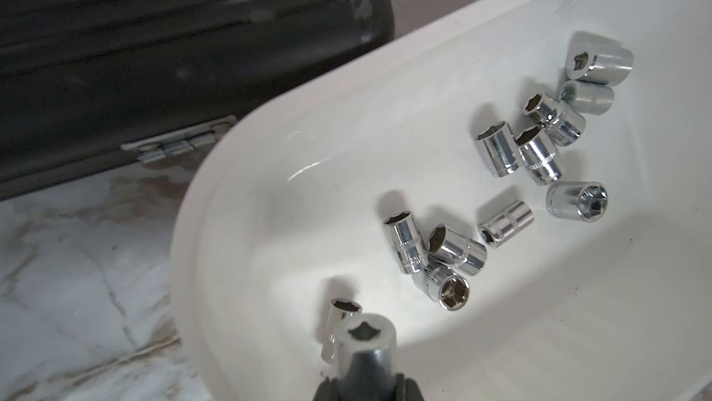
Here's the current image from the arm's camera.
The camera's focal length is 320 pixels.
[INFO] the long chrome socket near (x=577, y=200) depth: 6 inches.
